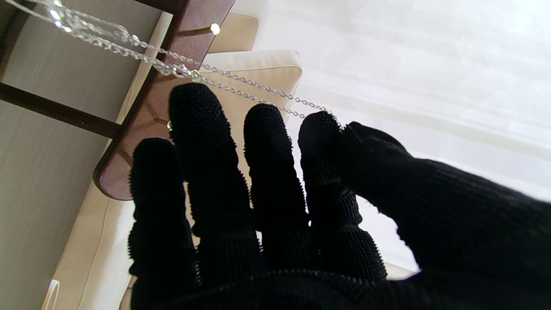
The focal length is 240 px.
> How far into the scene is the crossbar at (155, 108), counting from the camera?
208 mm.
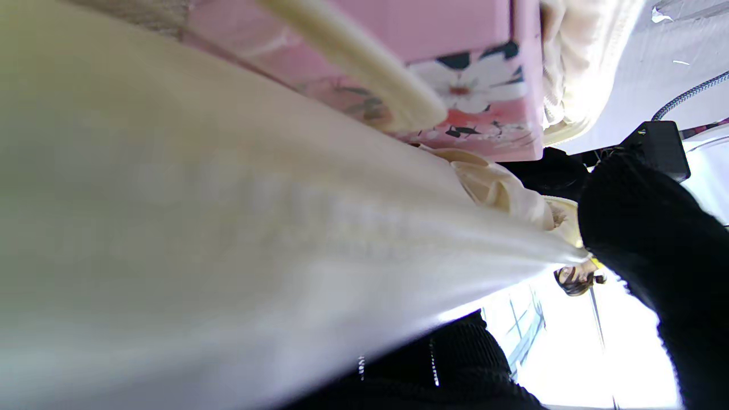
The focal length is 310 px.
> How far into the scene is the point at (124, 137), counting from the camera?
44 mm.
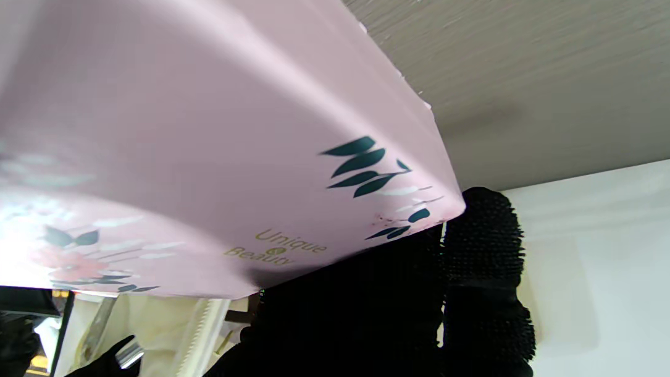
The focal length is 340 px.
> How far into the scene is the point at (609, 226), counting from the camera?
387 mm.
